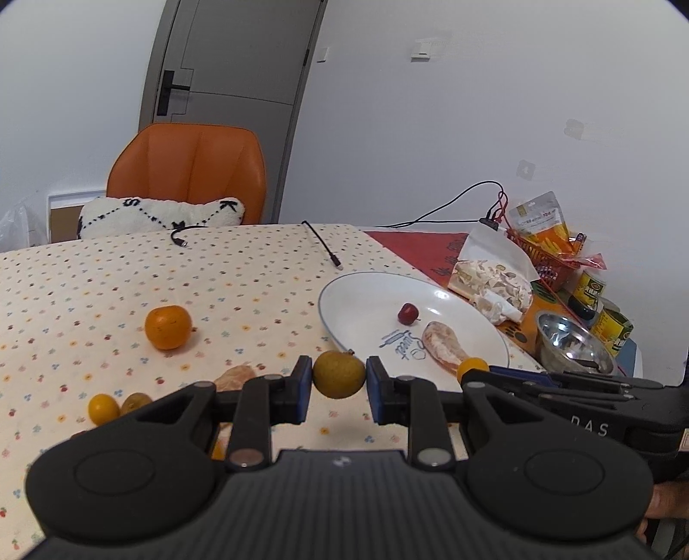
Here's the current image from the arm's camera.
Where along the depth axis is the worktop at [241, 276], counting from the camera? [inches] About 15.5in.
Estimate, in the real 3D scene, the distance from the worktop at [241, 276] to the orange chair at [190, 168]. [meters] About 0.623m.
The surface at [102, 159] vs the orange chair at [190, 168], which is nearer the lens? The orange chair at [190, 168].
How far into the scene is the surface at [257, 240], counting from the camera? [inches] About 19.9in.
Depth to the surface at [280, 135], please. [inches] About 66.2in.
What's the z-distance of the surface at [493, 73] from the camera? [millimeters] About 771mm.
